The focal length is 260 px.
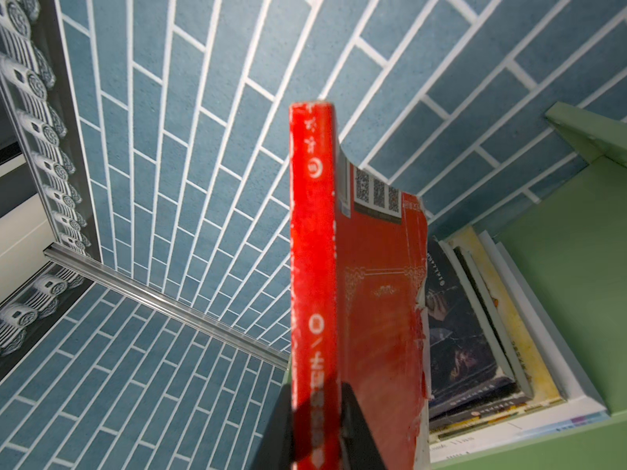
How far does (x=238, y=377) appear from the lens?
28.67 inches

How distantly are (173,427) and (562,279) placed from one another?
0.765 meters

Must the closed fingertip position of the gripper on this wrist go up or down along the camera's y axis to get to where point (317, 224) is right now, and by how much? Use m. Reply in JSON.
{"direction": "up", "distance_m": 0.056}

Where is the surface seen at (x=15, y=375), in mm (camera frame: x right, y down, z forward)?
(-598, 262, 513)

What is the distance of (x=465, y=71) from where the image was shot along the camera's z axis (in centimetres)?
25.3

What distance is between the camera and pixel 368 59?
0.261 m

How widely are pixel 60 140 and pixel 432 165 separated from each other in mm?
546

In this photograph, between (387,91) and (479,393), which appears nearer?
(479,393)

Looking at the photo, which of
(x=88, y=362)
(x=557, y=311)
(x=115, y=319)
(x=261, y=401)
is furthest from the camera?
(x=261, y=401)

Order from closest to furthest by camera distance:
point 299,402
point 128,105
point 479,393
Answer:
point 299,402
point 479,393
point 128,105

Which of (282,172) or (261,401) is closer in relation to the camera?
(282,172)

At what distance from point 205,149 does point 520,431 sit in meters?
0.435

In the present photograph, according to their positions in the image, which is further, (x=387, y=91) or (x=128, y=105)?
(x=128, y=105)

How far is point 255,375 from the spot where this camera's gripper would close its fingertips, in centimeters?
75.7

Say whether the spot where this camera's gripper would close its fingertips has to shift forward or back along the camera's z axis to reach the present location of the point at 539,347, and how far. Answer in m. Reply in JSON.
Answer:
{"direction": "forward", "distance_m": 0.111}

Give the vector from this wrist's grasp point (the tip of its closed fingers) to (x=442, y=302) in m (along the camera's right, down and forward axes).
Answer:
(0.126, 0.008, 0.164)

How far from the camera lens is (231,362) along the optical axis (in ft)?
2.421

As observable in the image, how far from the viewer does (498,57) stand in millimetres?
244

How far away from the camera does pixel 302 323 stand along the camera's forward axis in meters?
0.070

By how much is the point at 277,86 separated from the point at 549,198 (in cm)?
32.3

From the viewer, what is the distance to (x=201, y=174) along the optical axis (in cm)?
39.9

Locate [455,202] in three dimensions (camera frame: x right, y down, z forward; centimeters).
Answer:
(18.3, -3.8, 34.4)

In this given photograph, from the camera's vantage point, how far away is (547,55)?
0.239m

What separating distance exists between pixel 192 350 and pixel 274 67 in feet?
2.241

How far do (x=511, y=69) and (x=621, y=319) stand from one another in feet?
0.693

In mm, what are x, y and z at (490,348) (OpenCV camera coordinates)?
(133, 81, 199)

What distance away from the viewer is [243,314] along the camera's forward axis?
689 millimetres
